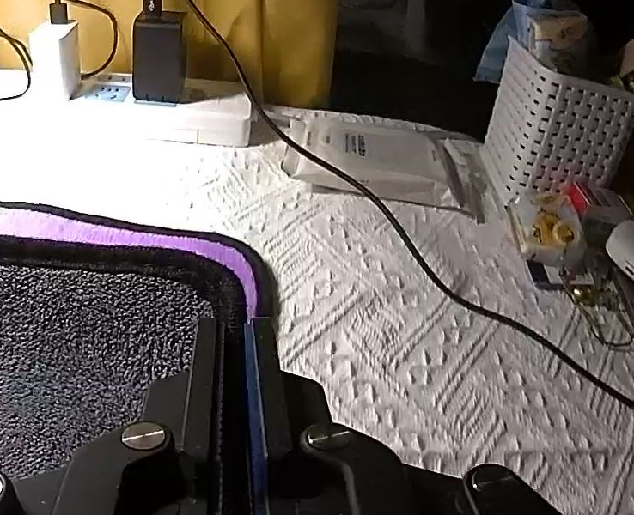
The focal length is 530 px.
depth reading for the spot at (454,415)	24.9 centimeters
white textured tablecloth visible	yes
